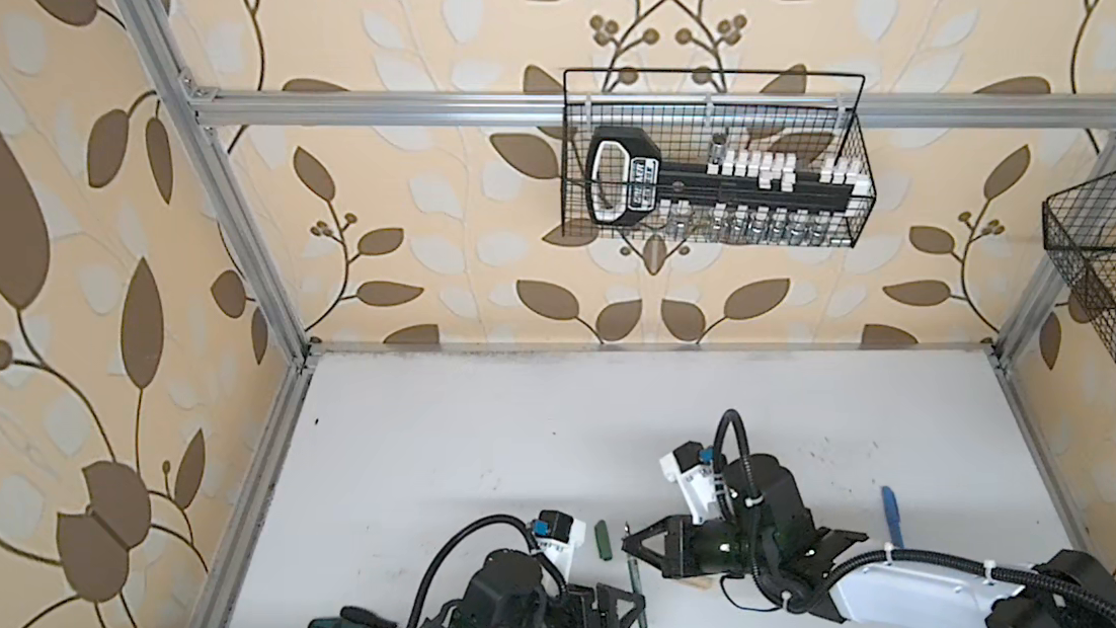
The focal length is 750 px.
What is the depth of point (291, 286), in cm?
117.6
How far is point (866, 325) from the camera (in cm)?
122.2
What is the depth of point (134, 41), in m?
0.858
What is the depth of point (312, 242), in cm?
110.5
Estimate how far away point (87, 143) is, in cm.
78.6
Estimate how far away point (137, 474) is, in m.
0.869
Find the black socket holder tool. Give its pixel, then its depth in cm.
(628, 181), 85.2 cm
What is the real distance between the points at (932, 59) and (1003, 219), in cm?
28.8
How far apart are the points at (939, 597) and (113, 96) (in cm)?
101.4
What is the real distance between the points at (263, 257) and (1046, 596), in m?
1.080
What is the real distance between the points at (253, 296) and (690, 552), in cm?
79.5
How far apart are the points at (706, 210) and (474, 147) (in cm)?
34.0
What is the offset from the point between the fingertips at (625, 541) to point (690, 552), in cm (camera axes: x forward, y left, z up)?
-8.4, -6.7, 0.2
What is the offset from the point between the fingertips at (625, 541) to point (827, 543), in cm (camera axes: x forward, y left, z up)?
-15.5, -19.2, 2.2
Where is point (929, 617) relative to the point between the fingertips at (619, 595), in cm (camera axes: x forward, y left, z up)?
-28.4, -23.1, 4.8
